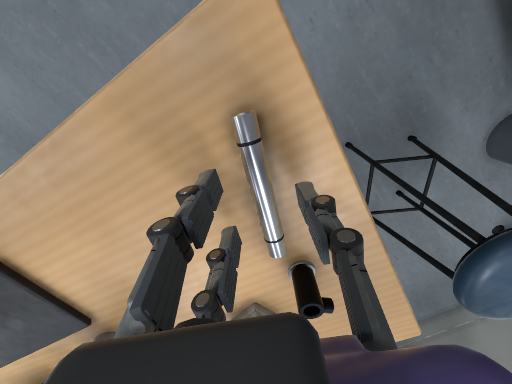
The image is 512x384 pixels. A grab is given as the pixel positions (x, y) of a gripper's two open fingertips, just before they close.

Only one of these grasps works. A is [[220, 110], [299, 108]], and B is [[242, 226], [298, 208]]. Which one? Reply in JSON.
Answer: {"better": "B", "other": "off_balance"}

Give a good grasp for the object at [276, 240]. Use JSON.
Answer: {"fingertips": [[240, 195], [285, 185]]}

